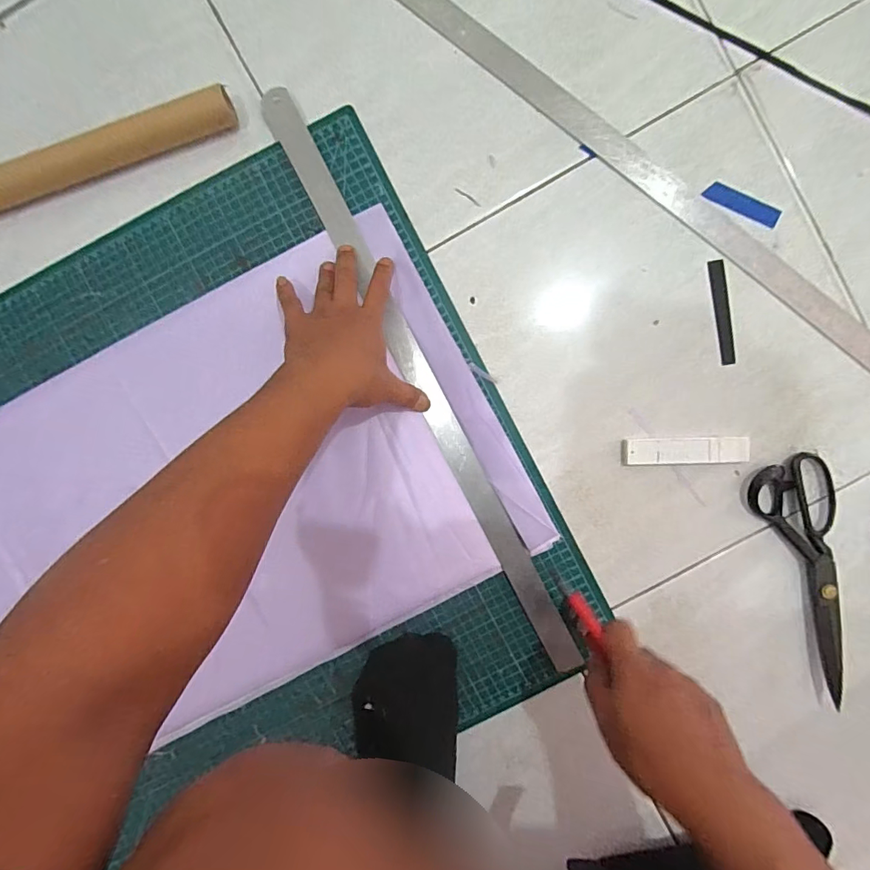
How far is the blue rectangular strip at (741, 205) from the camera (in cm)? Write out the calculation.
Edge pixels: (706, 188), (778, 221)
Actual size ~ 7.6 cm
Size in pixels = sqrt((778 - 706)**2 + (221 - 188)**2) = 79 px
Focal length ~ 460 px
Distance = focal length * actual size / size in pixels = 460 * 7.6 / 79 = 44.3 cm
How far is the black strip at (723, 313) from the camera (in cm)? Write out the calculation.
Edge pixels: (714, 260), (729, 365)
Actual size ~ 10.3 cm
Size in pixels = sqrt((729 - 714)**2 + (365 - 260)**2) = 106 px
Distance = focal length * actual size / size in pixels = 460 * 10.3 / 106 = 44.7 cm
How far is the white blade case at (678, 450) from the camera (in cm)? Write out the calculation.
Edge pixels: (623, 452), (750, 450)
Actual size ~ 12.4 cm
Size in pixels = sqrt((750 - 623)**2 + (452 - 450)**2) = 127 px
Distance = focal length * actual size / size in pixels = 460 * 12.4 / 127 = 44.9 cm
